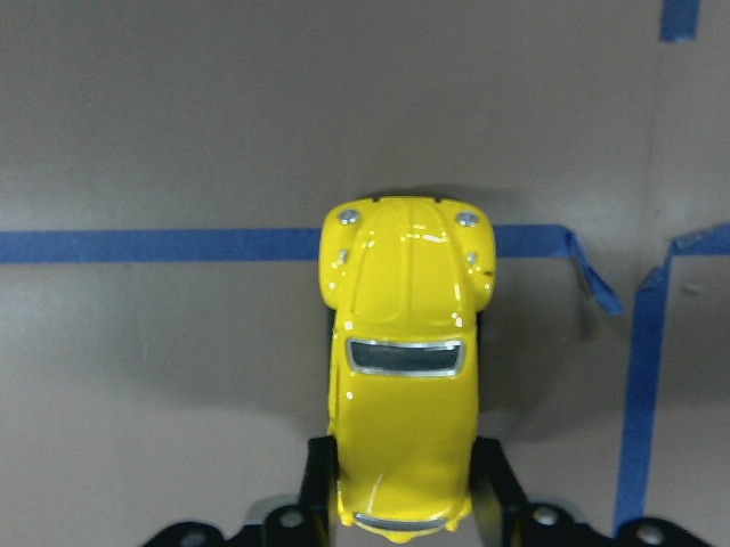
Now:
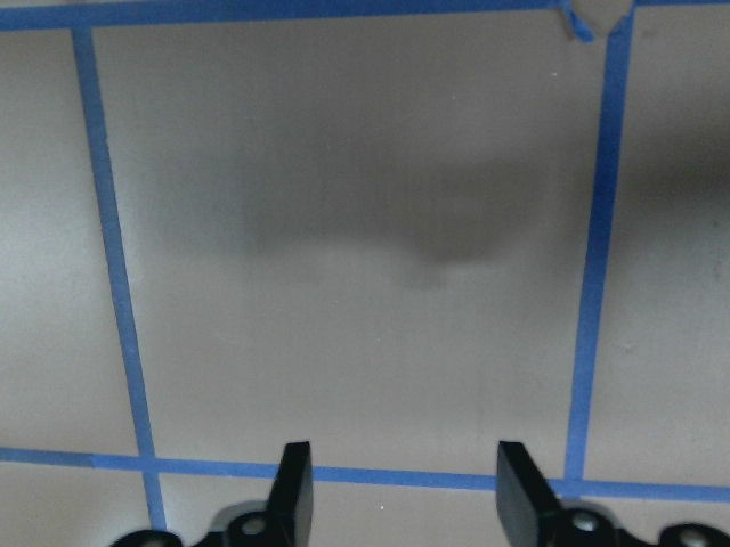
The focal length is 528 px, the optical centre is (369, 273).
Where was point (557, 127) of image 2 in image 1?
[567, 402]
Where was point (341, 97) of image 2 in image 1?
[269, 363]
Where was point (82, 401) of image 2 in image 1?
out of view
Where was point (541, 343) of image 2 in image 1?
out of view
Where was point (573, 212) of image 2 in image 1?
[589, 504]
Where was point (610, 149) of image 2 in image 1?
[638, 429]
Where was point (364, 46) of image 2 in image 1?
[300, 299]
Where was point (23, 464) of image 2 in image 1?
out of view
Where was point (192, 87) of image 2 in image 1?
[51, 347]
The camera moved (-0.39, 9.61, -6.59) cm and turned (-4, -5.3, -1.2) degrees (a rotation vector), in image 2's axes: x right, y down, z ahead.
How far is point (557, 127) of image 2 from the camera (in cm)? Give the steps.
In image 1: (567, 402)
Lens distortion: small
Corrected for the turn = (567, 402) rotated by (4, 5.3, 1.2) degrees = (619, 373)
Parallax in y = 373 - 127 = 246 px
Pixels from centre = 373 - 273 = 100 px
Depth = (focal length * move down - pixels from centre * move ahead) / parallax = (528 * 9.61 - 100 * (-6.59)) / 246 = (5074.08 - (-659)) / 246 = 5733.08 / 246 = 23.3 cm
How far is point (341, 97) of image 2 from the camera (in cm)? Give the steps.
In image 1: (269, 363)
Lens distortion: small
Corrected for the turn = (269, 363) rotated by (4, 5.3, 1.2) degrees = (318, 323)
Parallax in y = 323 - 97 = 226 px
Pixels from centre = 323 - 273 = 50 px
Depth = (focal length * move down - pixels from centre * move ahead) / parallax = (528 * 9.61 - 50 * (-6.59)) / 226 = (5074.08 - (-329.5)) / 226 = 5403.58 / 226 = 23.9 cm
